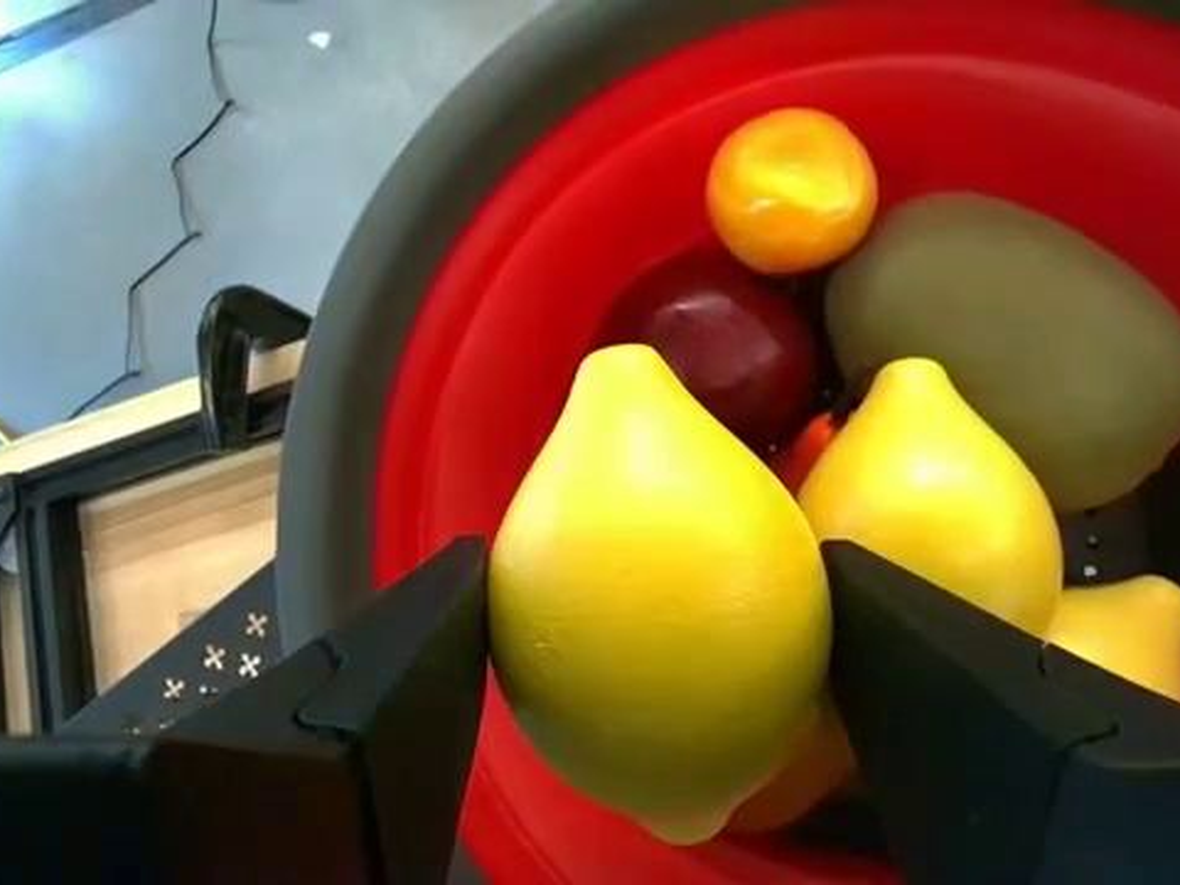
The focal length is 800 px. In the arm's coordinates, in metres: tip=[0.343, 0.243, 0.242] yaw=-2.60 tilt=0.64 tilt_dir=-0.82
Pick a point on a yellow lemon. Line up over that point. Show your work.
Yellow lemon: at (662, 591)
Going straight down, the gripper lands at: (651, 588)
Offset right in the picture ≈ 0.003 m
Offset up in the picture ≈ -0.003 m
Picture right, in the arm's axes = (cos(yaw), sin(yaw)) = (cos(-2.60), sin(-2.60)) = (-0.857, -0.516)
Picture up, in the arm's axes = (-sin(yaw), cos(yaw)) = (0.516, -0.857)
Move = offset right * picture right + offset up * picture up = 0.003 * (-0.857, -0.516) + (-0.003) * (0.516, -0.857) = (-0.004, 0.001) m
Goal = tip + move = (0.343, 0.243) + (-0.004, 0.001) = (0.339, 0.244) m
Distance to move = sqrt((-0.004)^2 + 0.001^2) = 0.004 m
Lined up to begin with (within 0.02 m)? 0.004 < 0.02, so yes
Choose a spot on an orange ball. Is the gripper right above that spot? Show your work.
Orange ball: at (792, 188)
Going straight down, the gripper lands at: (651, 588)
Offset right in the picture ≈ 0.027 m
Offset up in the picture ≈ 0.074 m
Picture right, in the arm's axes = (cos(yaw), sin(yaw)) = (cos(-2.60), sin(-2.60)) = (-0.857, -0.516)
Picture up, in the arm's axes = (-sin(yaw), cos(yaw)) = (0.516, -0.857)
Move = offset right * picture right + offset up * picture up = 0.027 * (-0.857, -0.516) + 0.074 * (0.516, -0.857) = (0.015, -0.077) m
Goal = tip + move = (0.343, 0.243) + (0.015, -0.077) = (0.358, 0.166) m
Distance to move = sqrt(0.015^2 + (-0.077)^2) = 0.078 m
Lined up (within 0.02 m)? 0.078 >= 0.02, so no
